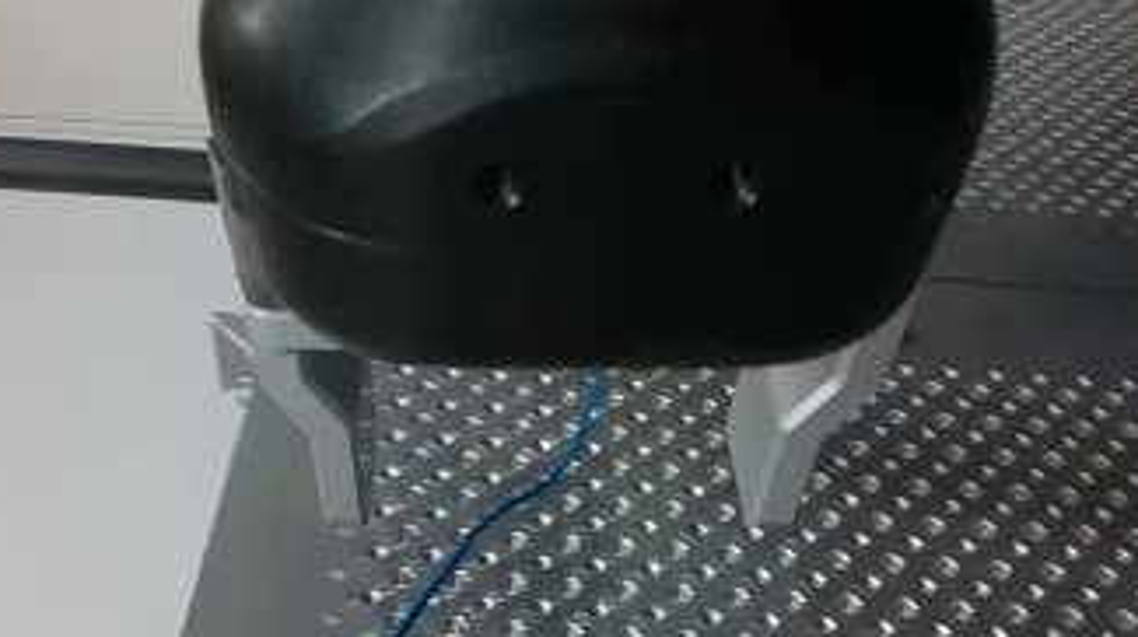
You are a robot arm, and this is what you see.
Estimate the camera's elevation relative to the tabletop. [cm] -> 30.8 cm
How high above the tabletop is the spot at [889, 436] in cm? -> 0.0 cm
